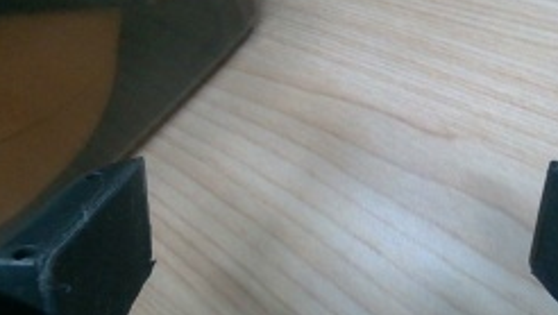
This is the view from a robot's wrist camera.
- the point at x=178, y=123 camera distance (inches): 7.0
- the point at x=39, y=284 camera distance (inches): 2.5
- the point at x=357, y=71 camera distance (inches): 6.8
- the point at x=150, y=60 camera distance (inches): 6.3
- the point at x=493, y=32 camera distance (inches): 6.6
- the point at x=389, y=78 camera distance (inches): 6.5
